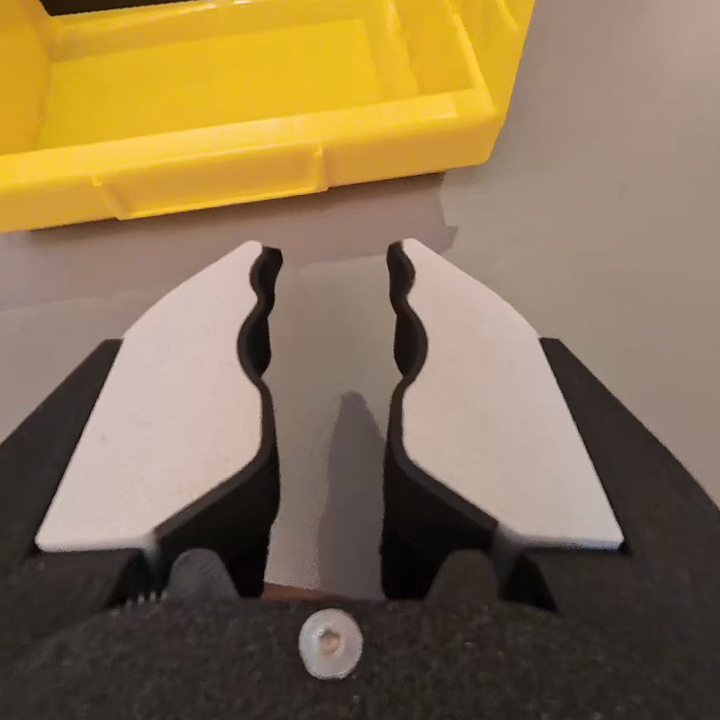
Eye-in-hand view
**How far is the spot at pixel (48, 31) from where the picture was taken? In cm, please. Just the number.**
23.8

**Which one is deeper in the image, the spot at pixel (21, 130) or the spot at pixel (500, 317)?**
spot at pixel (21, 130)

**Can you estimate how far the spot at pixel (100, 451) is from the spot at pixel (351, 496)? In cm, please. Just the number.**
11.4

**distance from camera to the spot at pixel (351, 496)? In cm, please. Just the number.**
17.8

**how far away is the spot at pixel (314, 240) from the camera in this shot
In cm, please. Just the number.**
20.9

